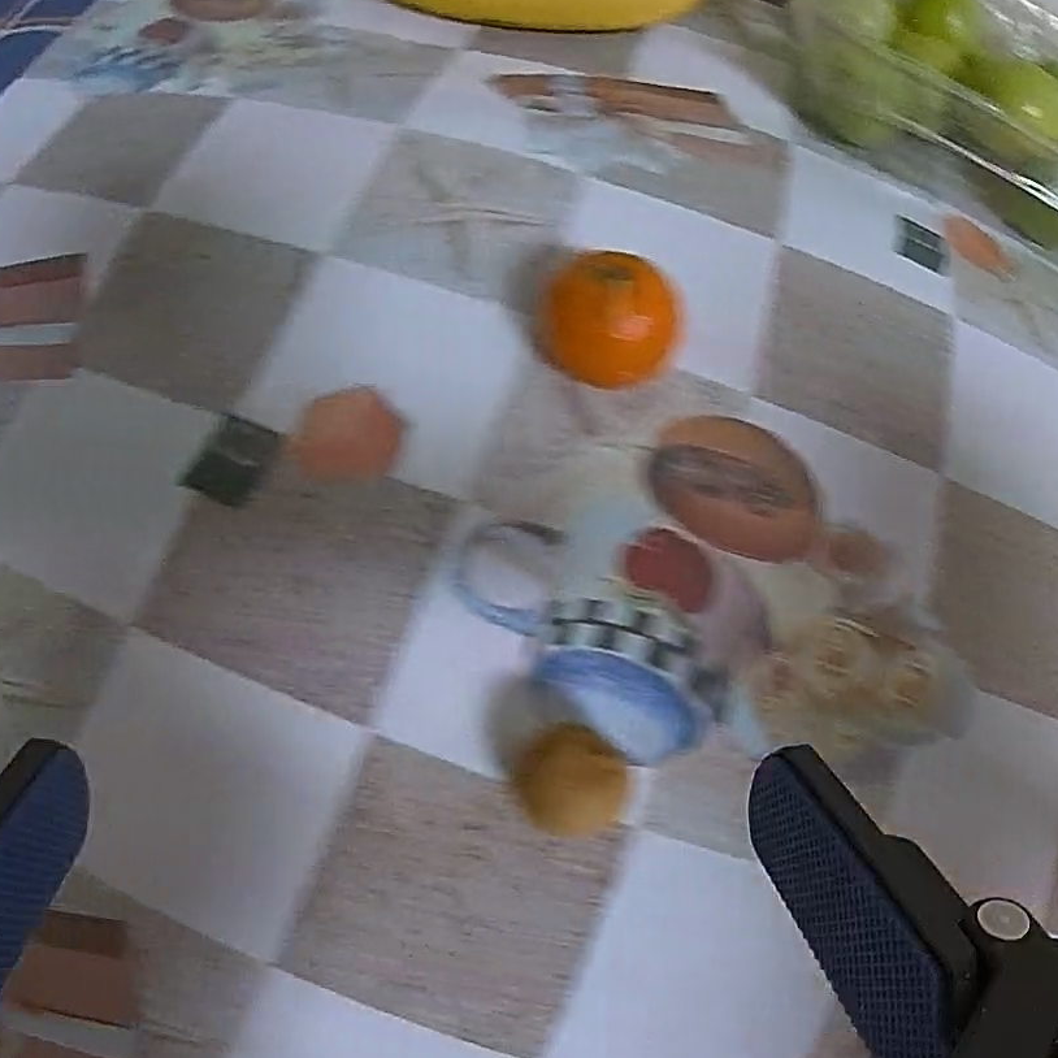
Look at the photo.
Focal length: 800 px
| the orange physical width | 3.9 cm |
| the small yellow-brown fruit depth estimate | 15.8 cm |
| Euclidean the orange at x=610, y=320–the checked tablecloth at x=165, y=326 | 12.9 cm |
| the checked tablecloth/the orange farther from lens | the checked tablecloth |
